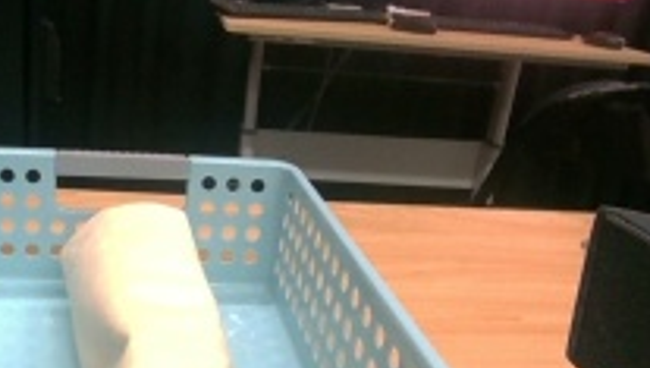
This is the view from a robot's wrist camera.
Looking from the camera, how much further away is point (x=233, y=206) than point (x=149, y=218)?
0.06 m
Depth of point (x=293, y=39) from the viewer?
1.52 m
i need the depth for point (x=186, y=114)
2.23 m
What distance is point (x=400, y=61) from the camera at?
2.25 m
